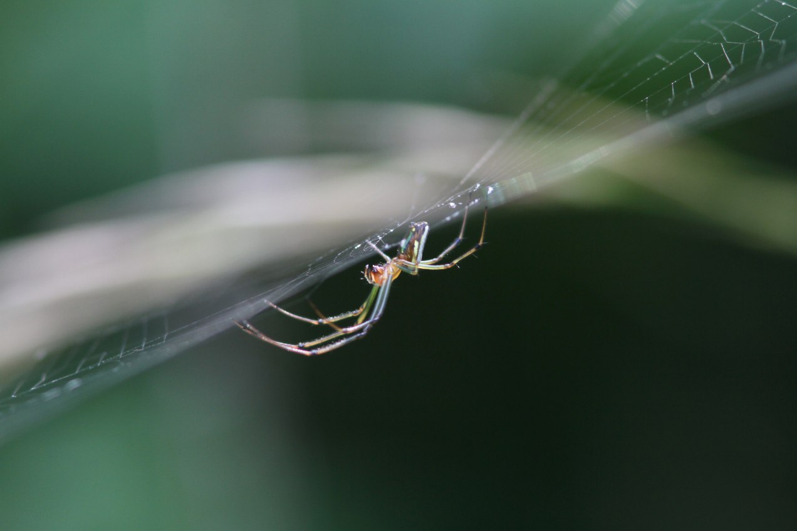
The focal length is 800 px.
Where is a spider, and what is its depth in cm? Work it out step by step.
Pixel: (378, 290)
Edges: (281, 348), (486, 214)
Apparent size = √((486 − 281)² + (348 − 214)²) = 245 px
True size ≈ 2.0 cm
Depth = focal length × true size / apparent size = 800 × 2.0 / 245 = 6.5 cm
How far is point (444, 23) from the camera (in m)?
0.09
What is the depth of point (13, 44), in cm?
7.9
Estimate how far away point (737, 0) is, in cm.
5.9
